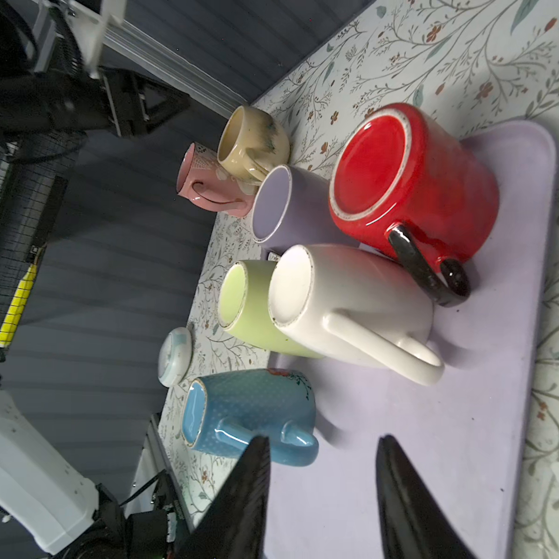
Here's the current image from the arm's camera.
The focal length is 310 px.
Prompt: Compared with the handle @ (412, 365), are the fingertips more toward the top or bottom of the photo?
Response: Bottom.

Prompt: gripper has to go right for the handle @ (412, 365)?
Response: Yes.

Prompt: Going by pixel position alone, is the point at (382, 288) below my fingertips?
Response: No.

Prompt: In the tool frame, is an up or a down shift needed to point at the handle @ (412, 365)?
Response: Down.

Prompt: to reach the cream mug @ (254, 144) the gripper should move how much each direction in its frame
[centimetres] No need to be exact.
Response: Left: 9 cm; up: 4 cm; forward: 41 cm.

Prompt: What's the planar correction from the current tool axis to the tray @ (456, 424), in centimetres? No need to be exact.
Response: Right: 9 cm; down: 8 cm.

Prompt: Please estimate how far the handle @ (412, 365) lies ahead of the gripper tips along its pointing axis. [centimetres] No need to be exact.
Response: Around 8 cm.

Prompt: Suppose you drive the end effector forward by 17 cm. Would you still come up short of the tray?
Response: No.

